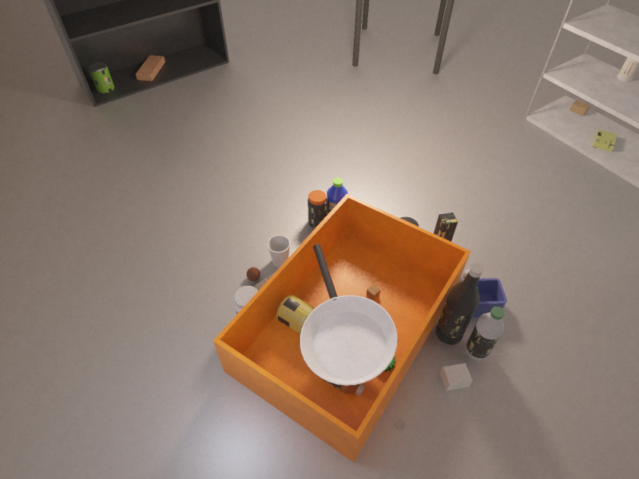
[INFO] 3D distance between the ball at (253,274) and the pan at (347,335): 0.4 metres
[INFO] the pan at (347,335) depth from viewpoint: 1.2 metres
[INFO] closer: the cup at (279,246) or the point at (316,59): The cup at (279,246)
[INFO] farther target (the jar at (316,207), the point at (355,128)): The point at (355,128)
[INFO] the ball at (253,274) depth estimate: 1.4 metres
